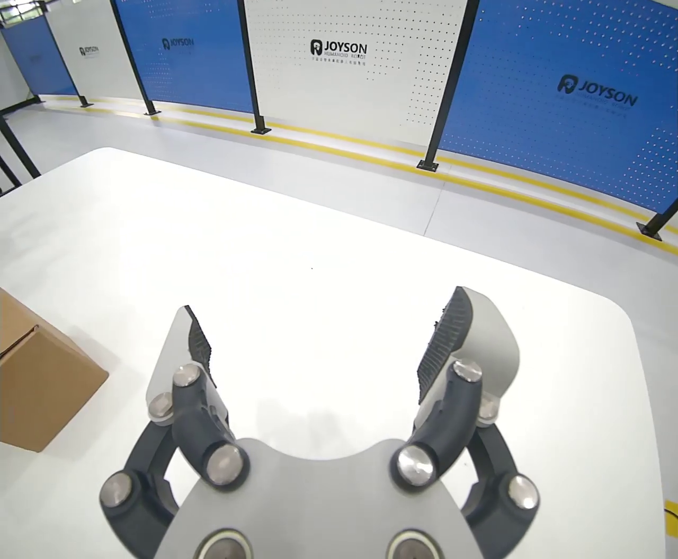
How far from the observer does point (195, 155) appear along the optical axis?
1908 millimetres

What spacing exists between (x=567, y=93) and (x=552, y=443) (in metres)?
1.85

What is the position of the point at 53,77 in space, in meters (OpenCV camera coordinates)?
(-3.042, -2.275, 2.559)

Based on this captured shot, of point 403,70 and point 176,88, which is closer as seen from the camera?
point 403,70

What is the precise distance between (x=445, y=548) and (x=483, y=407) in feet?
0.14

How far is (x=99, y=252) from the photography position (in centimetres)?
34.1

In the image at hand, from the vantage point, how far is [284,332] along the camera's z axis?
259 millimetres

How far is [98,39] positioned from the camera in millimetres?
2098

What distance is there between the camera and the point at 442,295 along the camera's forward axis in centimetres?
28.9

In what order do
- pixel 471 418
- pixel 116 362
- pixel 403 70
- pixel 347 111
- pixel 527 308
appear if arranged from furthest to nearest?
pixel 347 111, pixel 403 70, pixel 527 308, pixel 116 362, pixel 471 418

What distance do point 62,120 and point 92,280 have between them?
3.70 meters

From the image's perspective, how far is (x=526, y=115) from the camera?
53.05 inches

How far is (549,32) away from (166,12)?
2.55m

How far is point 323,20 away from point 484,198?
147.7cm

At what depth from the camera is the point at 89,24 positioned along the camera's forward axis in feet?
6.62

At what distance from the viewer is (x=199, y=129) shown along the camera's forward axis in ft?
7.38

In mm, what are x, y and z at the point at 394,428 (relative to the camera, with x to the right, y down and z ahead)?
(56, 121, 201)

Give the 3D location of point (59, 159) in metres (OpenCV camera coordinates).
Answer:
(-2.029, -0.916, 1.847)

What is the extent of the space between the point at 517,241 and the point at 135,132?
9.998ft

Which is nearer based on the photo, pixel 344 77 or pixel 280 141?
pixel 344 77

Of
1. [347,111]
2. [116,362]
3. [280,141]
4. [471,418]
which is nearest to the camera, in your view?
[471,418]

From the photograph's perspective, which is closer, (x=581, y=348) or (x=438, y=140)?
(x=581, y=348)

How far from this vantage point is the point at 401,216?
1.43 meters
